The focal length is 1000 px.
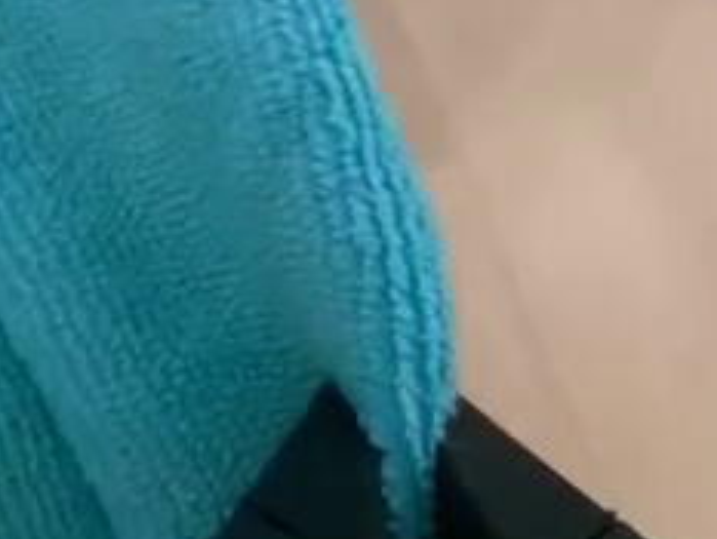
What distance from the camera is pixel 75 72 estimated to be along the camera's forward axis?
117 mm

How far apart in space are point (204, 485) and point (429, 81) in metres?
0.09

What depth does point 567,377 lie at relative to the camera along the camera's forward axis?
0.547 feet

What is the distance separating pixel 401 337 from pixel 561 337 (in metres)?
0.08

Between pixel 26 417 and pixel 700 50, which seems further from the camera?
pixel 700 50

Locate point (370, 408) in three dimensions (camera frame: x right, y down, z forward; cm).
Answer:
(0.1, 1.3, 9.4)

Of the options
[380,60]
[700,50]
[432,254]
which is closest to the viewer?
[432,254]

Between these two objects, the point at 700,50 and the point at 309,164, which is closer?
the point at 309,164

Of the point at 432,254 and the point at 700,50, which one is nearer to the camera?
the point at 432,254

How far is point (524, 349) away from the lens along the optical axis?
0.16 meters

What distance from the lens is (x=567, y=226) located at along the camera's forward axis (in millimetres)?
179

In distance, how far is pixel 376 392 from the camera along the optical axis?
96mm

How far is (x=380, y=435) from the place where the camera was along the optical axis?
89 mm

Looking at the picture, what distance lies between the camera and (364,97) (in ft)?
0.35

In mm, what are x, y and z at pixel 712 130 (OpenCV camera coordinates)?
(73, -29, 208)

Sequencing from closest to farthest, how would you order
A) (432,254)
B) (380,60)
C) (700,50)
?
1. (432,254)
2. (380,60)
3. (700,50)

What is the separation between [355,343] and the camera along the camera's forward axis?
3.92 inches

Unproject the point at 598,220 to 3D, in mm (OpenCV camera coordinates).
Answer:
(43, -9, 183)

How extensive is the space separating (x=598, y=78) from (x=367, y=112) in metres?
0.10

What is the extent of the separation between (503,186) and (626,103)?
41 millimetres

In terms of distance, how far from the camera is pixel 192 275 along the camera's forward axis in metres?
0.11

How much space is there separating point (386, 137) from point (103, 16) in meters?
0.04
